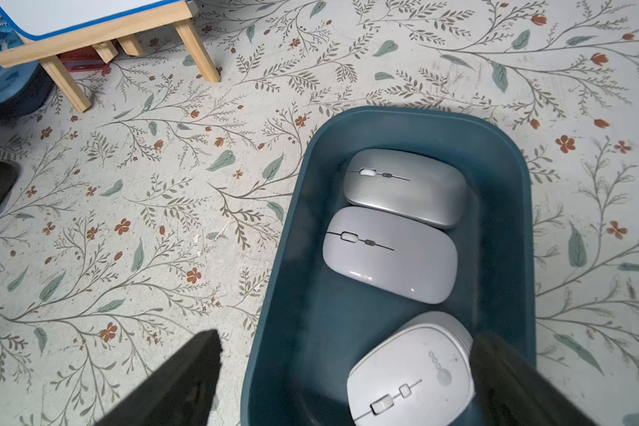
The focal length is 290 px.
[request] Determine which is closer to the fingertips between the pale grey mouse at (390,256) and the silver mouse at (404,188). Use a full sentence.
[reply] From the fingertips, the nearer of the pale grey mouse at (390,256) and the silver mouse at (404,188) is the pale grey mouse.
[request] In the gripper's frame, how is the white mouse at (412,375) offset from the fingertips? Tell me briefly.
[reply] It's 42mm right, 104mm down and 56mm forward.
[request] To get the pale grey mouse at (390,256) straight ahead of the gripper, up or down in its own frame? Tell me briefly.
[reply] Shift down.
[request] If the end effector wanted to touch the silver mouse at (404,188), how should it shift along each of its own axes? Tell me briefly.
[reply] Shift 46mm right, 28mm down and 159mm forward.
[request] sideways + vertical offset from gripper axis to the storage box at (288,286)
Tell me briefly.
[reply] It's 46mm left and 71mm down in the gripper's frame.
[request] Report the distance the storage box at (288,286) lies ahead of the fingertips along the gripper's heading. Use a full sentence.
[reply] The gripper's remaining advance to be level with the storage box is 96mm.
